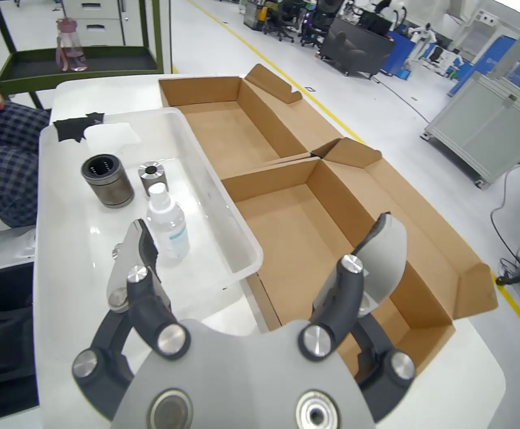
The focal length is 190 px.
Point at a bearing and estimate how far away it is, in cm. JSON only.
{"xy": [106, 181], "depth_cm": 26.4}
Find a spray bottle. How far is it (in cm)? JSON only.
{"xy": [167, 224], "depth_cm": 20.9}
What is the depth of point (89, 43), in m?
1.374
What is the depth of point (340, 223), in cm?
36.6
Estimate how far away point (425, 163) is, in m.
1.959
